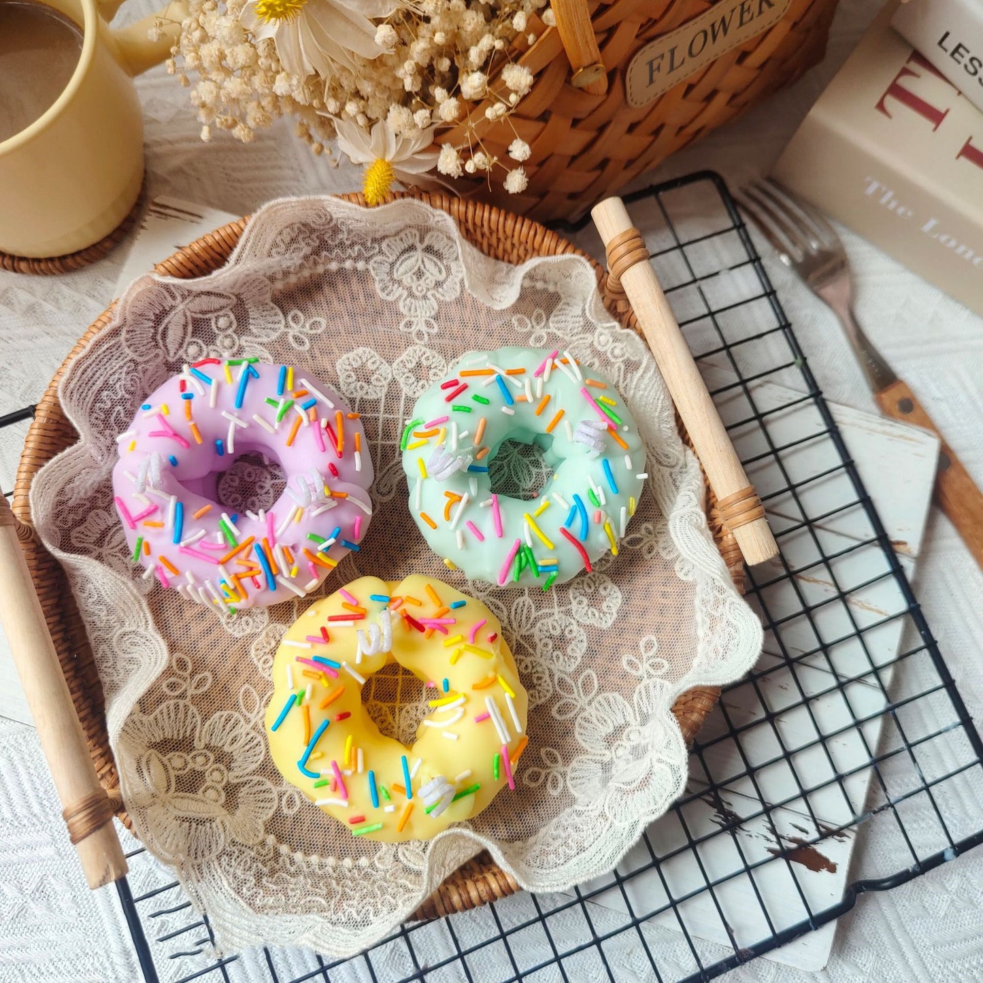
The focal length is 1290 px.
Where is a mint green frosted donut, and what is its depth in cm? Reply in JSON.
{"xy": [565, 444], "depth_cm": 41.2}
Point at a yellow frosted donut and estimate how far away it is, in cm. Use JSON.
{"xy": [351, 735], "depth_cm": 39.8}
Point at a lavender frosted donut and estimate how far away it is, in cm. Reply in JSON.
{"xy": [209, 450], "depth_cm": 41.1}
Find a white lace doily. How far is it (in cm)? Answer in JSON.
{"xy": [556, 640], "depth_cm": 42.4}
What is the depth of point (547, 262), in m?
0.41
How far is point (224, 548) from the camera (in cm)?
39.9
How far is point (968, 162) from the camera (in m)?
0.43
